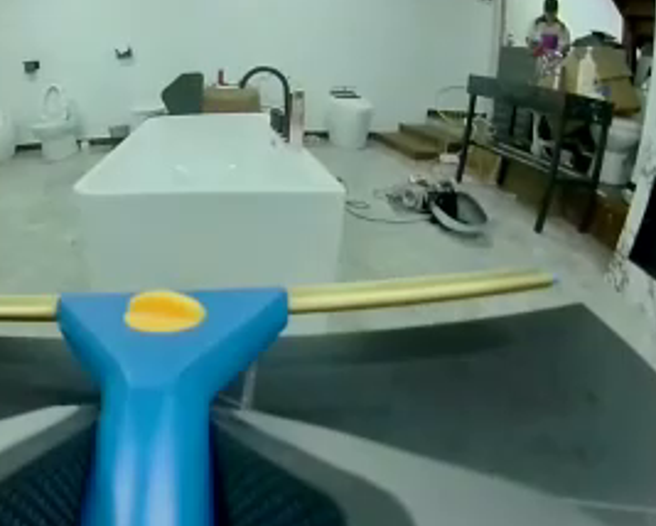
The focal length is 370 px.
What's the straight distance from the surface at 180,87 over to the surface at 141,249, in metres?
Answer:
2.39 m
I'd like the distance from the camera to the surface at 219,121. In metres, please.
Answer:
1.96 m
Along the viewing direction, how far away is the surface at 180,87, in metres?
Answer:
2.72 m
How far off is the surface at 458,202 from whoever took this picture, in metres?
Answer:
2.47 m
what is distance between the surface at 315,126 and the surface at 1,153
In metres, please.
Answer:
3.69 m
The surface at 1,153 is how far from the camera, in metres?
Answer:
2.85 m
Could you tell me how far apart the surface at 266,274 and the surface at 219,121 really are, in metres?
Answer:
1.30 m
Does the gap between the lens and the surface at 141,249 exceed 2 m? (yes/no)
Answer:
no
